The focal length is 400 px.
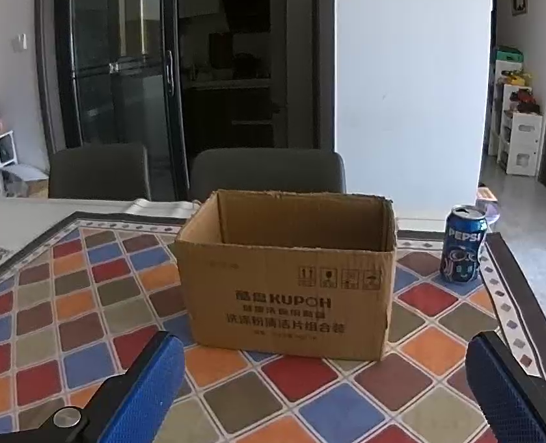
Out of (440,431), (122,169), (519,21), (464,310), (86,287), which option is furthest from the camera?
(519,21)

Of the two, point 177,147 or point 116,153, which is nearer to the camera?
point 116,153

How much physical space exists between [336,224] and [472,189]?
4.010 feet

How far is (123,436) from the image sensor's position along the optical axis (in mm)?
77

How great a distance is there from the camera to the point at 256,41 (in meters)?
3.456

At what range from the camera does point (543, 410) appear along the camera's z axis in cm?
6.6

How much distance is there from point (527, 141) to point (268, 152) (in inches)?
123.91

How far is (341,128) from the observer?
1521mm

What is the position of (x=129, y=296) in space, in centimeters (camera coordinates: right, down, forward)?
(-22.4, 11.5, 59.0)

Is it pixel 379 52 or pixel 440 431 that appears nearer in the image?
pixel 440 431

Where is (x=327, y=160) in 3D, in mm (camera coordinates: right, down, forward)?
(120, -137, 888)

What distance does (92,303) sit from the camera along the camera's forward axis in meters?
0.573

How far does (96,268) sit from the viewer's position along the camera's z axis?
672 mm

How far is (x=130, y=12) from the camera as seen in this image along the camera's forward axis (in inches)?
65.38

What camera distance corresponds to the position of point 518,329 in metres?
0.443

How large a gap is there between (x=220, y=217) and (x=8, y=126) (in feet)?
6.939

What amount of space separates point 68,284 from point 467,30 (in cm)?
148.1

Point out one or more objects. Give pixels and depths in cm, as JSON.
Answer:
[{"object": "checkered tablecloth", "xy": [319, 423], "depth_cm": 36.0}, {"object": "open brown cardboard box", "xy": [291, 277], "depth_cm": 40.0}, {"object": "blue Pepsi can", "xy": [463, 244], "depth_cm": 52.7}]
